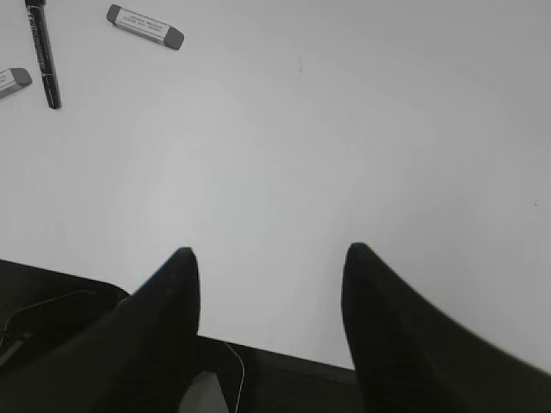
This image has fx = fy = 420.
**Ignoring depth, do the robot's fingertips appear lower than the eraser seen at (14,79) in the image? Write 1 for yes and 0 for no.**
1.

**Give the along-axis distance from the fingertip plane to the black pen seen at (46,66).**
10.8in.

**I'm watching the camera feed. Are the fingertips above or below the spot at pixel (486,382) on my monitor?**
Above.

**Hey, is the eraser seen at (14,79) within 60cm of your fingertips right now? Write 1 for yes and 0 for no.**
1

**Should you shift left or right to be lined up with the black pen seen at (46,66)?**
Left.

